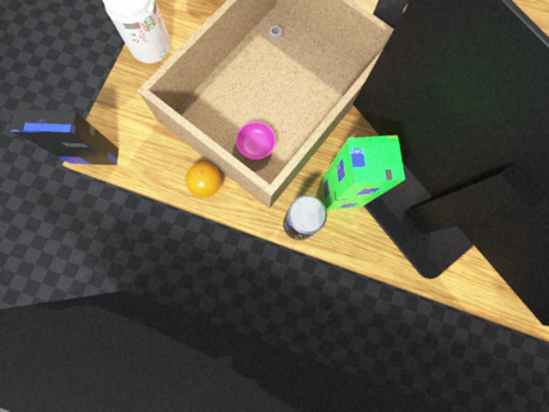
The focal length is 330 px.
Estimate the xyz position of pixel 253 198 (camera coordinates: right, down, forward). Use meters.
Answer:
(-0.043, -0.015, 0.663)

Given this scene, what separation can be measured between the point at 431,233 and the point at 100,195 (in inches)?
48.46

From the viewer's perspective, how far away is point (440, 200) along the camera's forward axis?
53.1 centimetres

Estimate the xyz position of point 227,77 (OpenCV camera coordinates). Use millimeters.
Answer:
(-102, -280, 710)

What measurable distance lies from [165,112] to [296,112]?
0.903 feet

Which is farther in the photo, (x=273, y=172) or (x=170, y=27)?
(x=170, y=27)

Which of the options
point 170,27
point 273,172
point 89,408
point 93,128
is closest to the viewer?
point 89,408

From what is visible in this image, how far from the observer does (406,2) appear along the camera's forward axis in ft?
1.97

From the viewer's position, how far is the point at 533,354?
1.28 meters

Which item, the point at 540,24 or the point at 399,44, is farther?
the point at 540,24

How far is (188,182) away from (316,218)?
0.819ft

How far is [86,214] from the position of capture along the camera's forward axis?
1310 mm

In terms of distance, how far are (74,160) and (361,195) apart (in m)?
0.55

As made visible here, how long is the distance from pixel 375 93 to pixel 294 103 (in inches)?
8.13

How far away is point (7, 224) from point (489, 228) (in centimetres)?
159.9

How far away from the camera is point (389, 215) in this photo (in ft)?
2.16

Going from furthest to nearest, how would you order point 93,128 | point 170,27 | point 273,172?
point 170,27
point 273,172
point 93,128

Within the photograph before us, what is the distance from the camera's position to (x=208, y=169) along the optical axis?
0.61 m

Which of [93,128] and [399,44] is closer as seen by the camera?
[399,44]

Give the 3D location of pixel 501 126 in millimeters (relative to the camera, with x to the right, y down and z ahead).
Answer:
(269, -94, 386)

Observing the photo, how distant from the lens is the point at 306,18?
2.379 feet

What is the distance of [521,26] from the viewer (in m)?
0.30

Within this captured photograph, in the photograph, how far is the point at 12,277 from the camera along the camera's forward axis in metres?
1.25
